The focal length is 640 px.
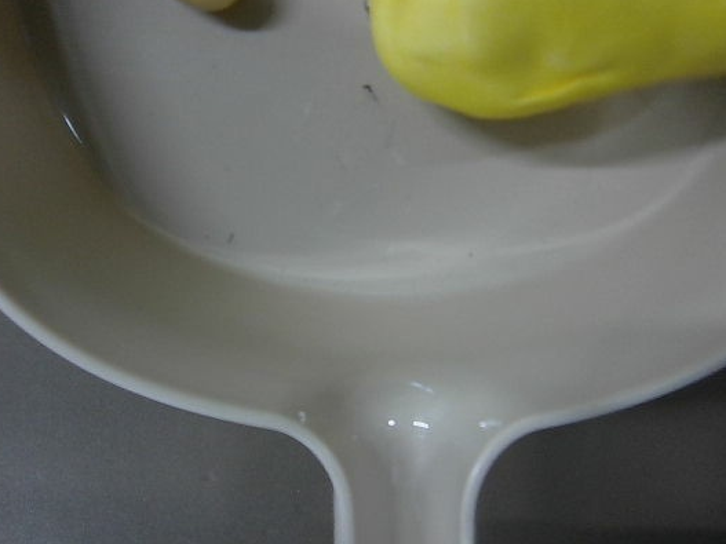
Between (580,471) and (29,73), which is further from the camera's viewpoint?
(580,471)

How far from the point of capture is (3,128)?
0.156m

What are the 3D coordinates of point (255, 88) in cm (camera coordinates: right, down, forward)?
(-2.9, -5.0, 17.5)

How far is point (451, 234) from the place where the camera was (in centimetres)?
18.2

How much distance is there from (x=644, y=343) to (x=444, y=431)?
5.0cm

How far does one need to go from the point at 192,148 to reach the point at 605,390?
4.79 inches

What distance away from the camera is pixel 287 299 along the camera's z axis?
0.175 metres

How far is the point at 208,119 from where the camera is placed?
0.175 meters

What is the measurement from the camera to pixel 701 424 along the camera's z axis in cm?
21.3

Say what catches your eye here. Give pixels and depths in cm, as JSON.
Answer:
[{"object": "dustpan handle", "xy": [404, 501], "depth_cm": 14.8}]

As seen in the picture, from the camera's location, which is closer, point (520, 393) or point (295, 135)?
point (520, 393)

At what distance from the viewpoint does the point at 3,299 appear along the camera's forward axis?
0.432 feet

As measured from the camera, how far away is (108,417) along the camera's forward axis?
0.697ft

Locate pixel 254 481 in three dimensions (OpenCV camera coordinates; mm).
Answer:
(-38, 72, 220)

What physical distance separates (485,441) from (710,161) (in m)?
0.099

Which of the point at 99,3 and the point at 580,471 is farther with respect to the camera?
the point at 580,471

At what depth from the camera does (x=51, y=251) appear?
151mm

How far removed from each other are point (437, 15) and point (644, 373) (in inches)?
3.46
